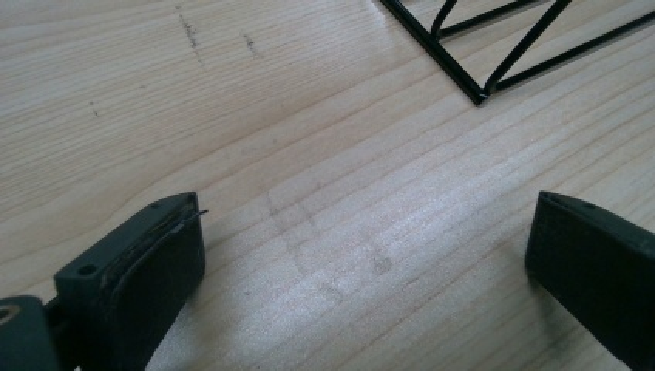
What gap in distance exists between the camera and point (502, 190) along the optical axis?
0.110m

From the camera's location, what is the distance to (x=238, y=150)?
4.66 inches

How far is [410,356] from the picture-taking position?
3.53 inches

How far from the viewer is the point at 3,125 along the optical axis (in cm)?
12.5

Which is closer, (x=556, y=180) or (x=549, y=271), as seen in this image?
(x=549, y=271)

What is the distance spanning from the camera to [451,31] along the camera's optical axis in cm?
13.9

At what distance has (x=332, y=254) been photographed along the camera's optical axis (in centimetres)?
10.2

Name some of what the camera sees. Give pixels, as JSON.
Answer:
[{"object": "black wire rack", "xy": [459, 78]}]

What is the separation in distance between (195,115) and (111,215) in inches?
1.77

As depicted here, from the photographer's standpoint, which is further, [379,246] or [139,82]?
[139,82]

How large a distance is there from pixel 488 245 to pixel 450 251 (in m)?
0.012

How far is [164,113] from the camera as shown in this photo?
126 millimetres

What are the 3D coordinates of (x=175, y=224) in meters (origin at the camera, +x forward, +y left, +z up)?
(0.075, 0.034, -0.009)

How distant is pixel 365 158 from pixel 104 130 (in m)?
0.097

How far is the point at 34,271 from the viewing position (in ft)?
0.334

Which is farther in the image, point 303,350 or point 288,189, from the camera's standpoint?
point 288,189

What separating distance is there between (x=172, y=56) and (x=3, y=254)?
0.090m

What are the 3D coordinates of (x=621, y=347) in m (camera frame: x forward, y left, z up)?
(0.065, -0.057, -0.031)
